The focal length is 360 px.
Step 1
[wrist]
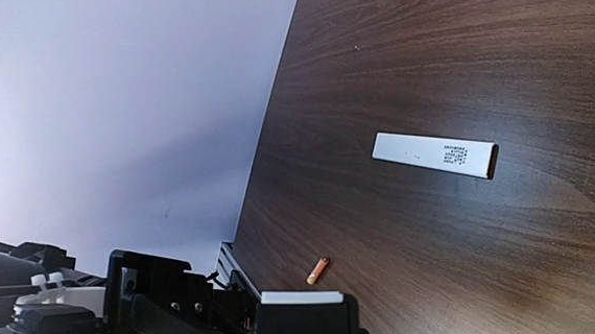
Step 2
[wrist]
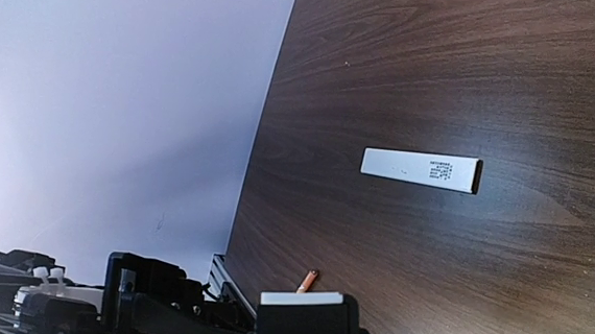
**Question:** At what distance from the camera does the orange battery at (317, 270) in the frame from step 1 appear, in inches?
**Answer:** 16.7 inches

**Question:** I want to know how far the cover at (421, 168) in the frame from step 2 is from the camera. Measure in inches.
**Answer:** 12.5 inches

